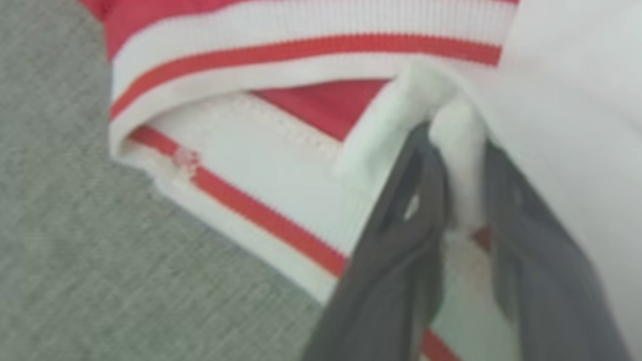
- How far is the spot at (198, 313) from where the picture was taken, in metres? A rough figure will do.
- ~0.12 m
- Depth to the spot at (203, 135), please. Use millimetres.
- ~123 mm
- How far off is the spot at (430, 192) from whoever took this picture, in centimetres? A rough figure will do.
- ~9 cm
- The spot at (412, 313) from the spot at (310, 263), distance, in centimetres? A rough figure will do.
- ~4 cm
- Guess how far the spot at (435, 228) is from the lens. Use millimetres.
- ~82 mm
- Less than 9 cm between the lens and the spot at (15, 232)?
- No
